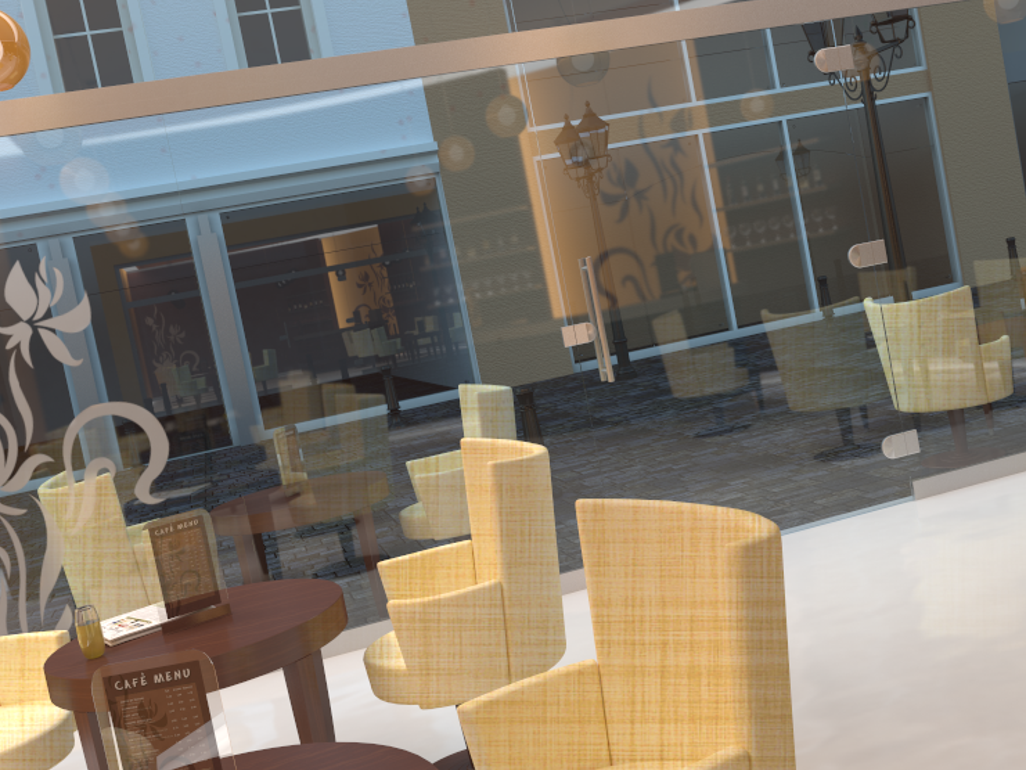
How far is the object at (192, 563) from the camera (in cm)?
367.3
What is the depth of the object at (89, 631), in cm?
350.8
